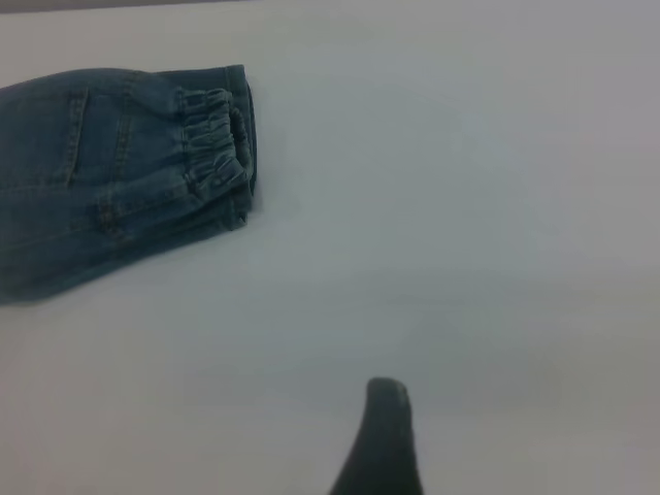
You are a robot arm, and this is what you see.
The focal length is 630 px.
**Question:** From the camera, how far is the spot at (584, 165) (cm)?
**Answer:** 53.4

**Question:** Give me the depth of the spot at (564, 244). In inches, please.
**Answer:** 19.4

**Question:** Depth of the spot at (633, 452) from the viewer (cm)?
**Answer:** 40.2

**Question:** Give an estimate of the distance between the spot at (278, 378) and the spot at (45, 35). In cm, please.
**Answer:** 53.2

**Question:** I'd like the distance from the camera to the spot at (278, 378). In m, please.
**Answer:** 0.454

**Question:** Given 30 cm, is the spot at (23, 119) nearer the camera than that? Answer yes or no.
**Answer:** no

